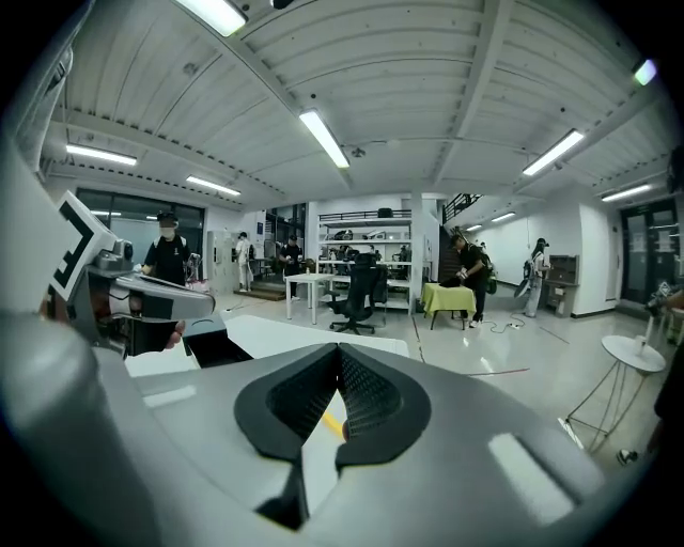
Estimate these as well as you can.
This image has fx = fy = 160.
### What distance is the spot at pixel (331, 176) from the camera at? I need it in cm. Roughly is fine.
332cm

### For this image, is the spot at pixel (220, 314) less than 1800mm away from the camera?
No

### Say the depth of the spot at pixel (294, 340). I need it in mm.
566mm

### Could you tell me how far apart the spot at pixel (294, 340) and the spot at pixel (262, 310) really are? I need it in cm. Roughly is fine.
294cm

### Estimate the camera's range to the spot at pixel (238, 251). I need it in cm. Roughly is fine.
416cm

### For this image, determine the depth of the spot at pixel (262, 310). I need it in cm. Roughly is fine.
308cm

